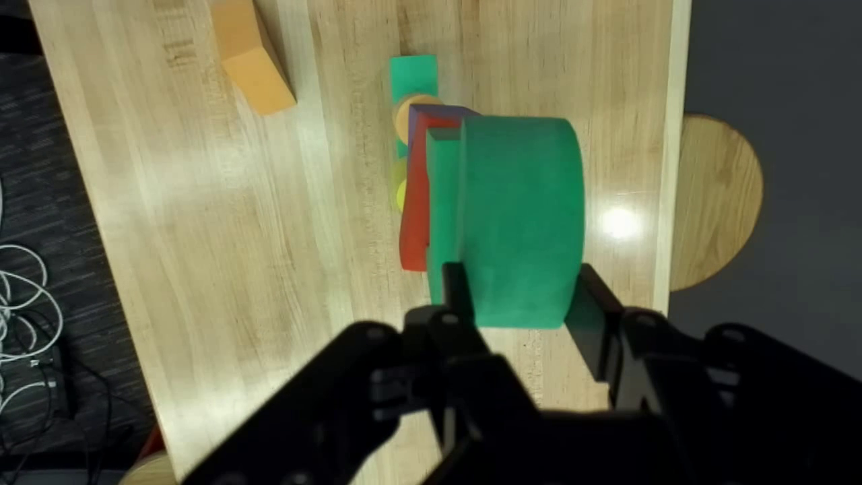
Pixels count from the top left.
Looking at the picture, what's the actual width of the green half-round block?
4.0 cm

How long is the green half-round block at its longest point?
7.4 cm

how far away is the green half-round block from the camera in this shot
15.8 cm

